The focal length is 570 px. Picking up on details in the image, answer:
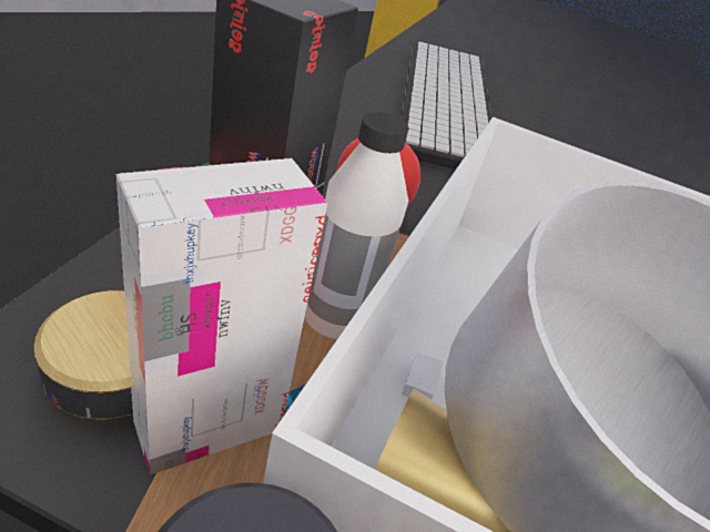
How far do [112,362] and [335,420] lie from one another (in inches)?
5.40

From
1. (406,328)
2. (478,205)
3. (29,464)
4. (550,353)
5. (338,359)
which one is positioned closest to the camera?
(550,353)

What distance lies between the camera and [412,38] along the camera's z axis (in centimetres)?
108.8

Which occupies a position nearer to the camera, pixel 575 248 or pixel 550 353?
pixel 550 353

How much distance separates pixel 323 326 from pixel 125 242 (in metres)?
0.206

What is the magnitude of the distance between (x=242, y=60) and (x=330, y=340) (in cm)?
20.9

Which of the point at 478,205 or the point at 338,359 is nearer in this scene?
the point at 338,359

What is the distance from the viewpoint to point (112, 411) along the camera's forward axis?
340 mm

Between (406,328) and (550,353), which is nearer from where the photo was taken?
(550,353)

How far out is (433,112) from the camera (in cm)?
78.1

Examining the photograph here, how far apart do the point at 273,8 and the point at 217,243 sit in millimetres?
182

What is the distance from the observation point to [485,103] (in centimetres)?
84.8

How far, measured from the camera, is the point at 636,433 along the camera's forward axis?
30.5cm

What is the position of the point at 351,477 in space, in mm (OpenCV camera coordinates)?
(-1, 81, 217)

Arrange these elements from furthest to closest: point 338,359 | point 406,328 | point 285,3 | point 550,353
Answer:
point 406,328
point 285,3
point 338,359
point 550,353

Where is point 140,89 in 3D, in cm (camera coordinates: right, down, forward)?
(-94.6, -78.0, 249.7)

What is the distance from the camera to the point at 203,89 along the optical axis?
2.625 metres

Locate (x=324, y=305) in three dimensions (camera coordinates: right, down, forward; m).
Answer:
(-0.023, 0.029, 0.419)

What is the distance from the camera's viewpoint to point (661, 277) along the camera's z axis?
0.323 metres

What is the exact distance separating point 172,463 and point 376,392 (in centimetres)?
14.3

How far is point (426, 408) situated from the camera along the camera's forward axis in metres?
0.297

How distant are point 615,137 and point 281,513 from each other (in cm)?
86.4

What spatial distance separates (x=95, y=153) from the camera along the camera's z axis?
6.689ft
